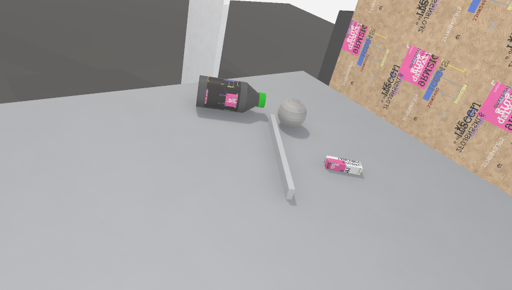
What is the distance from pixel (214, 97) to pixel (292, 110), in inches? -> 5.9 in.
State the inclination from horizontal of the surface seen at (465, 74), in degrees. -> 90 deg.
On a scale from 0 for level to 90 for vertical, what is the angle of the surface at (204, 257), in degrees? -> 0 deg.
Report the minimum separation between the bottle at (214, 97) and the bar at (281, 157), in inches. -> 0.9 in.
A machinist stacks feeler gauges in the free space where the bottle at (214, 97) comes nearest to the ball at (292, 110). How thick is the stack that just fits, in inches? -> 1.1 in.
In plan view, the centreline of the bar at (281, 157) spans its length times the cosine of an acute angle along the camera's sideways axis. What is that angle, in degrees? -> 85 deg.
